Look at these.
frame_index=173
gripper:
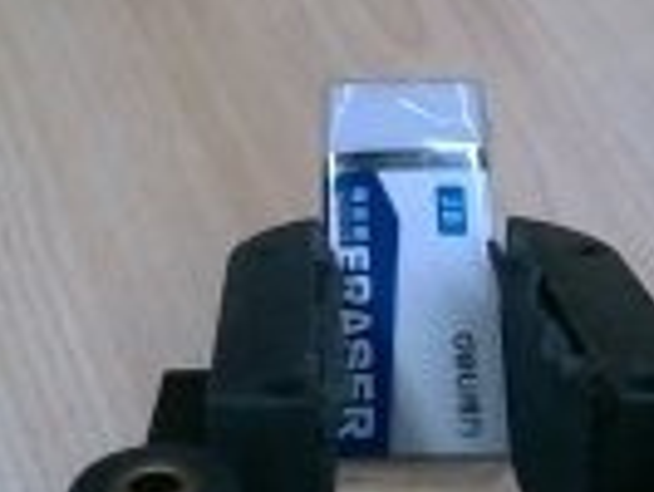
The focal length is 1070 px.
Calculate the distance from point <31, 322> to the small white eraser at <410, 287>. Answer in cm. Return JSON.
{"value_cm": 7.9}

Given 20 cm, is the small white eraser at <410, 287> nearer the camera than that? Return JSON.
{"value": true}

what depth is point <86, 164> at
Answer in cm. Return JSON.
{"value_cm": 18.0}

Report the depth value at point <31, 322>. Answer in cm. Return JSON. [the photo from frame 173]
{"value_cm": 16.5}

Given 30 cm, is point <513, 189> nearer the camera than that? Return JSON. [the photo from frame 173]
{"value": true}

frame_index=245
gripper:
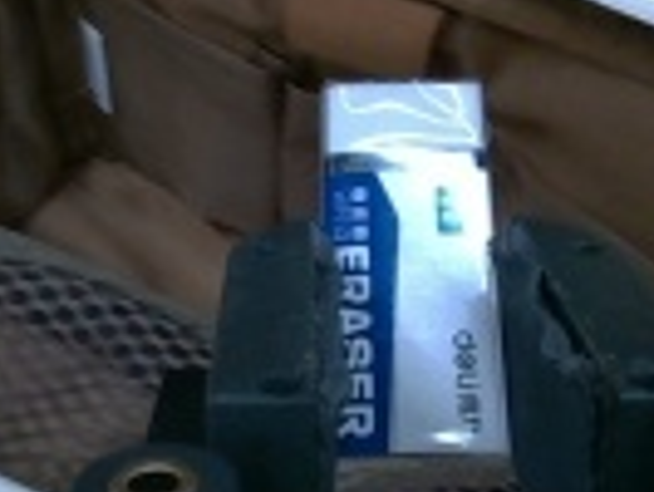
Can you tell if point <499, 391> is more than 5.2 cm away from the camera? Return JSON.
{"value": true}

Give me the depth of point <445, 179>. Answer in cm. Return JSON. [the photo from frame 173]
{"value_cm": 11.6}

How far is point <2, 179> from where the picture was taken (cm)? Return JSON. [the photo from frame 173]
{"value_cm": 17.9}

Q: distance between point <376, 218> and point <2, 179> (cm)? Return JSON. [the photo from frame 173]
{"value_cm": 8.9}

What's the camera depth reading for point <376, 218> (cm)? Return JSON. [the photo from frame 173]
{"value_cm": 11.3}

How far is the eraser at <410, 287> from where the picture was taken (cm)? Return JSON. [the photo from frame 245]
{"value_cm": 10.8}

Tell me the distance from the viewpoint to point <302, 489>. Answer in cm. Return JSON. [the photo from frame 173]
{"value_cm": 7.5}

